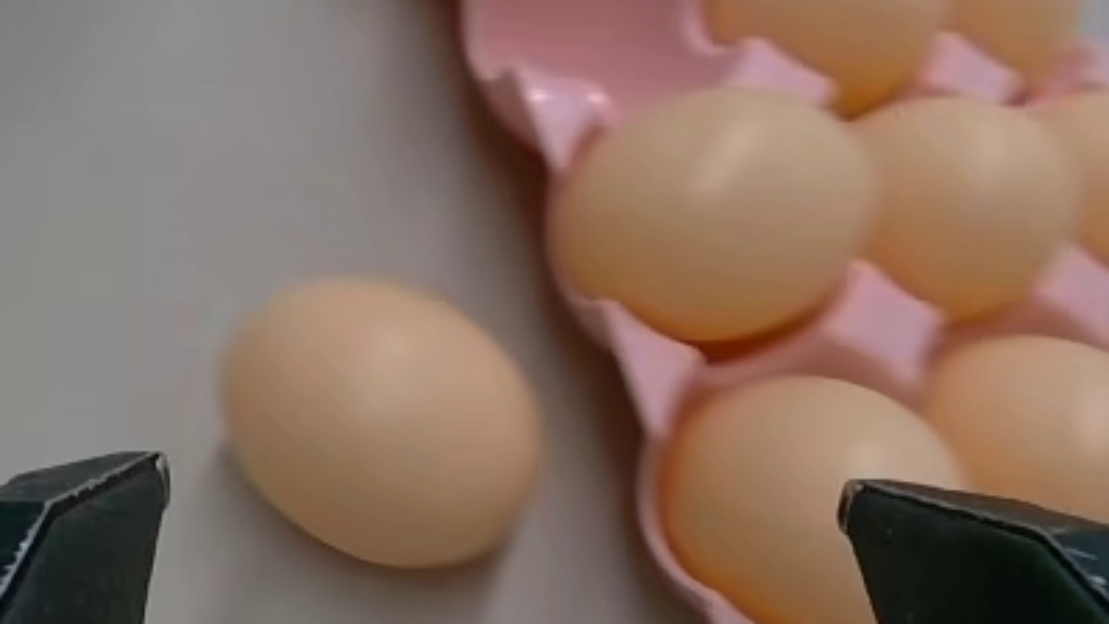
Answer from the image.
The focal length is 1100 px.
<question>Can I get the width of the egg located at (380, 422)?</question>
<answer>About 4.9 cm across.</answer>
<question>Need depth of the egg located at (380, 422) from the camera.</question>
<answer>About 15.1 cm.</answer>
